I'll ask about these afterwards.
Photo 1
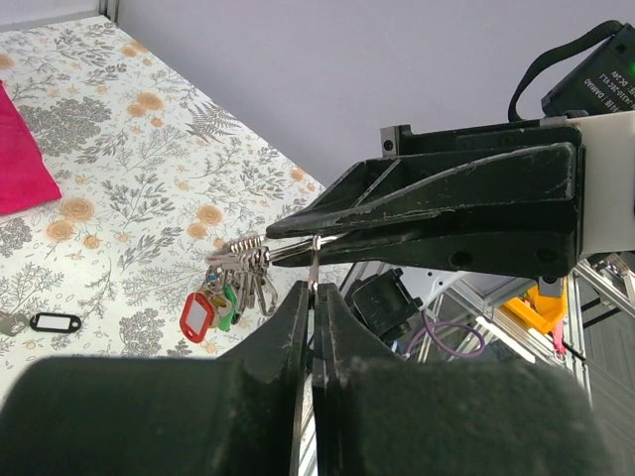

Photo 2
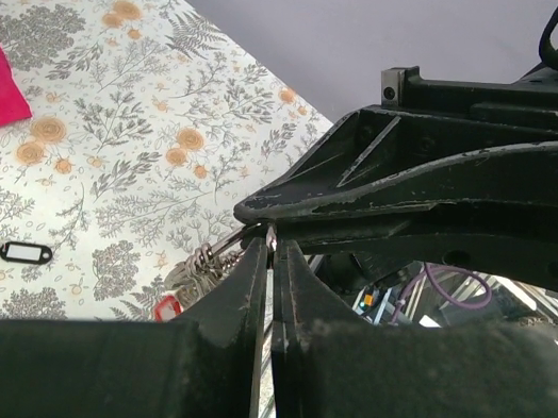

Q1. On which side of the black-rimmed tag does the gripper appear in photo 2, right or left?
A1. Right.

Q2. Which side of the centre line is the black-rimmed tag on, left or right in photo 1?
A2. Left.

